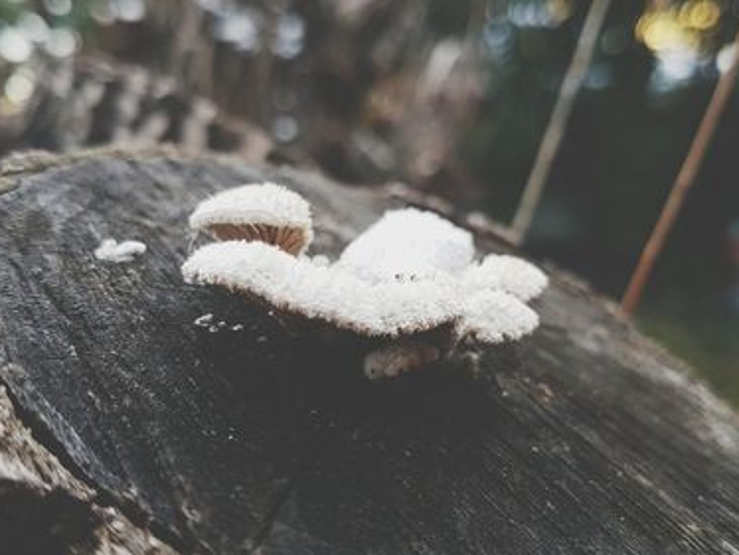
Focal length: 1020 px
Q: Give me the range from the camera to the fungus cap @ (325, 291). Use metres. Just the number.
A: 0.135
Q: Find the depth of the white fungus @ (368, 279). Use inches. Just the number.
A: 6.2
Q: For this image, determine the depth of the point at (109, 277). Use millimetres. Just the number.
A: 159
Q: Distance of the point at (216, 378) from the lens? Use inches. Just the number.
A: 5.7
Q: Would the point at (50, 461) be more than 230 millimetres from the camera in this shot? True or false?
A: False.
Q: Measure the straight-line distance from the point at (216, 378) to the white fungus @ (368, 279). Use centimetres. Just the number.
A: 2.8
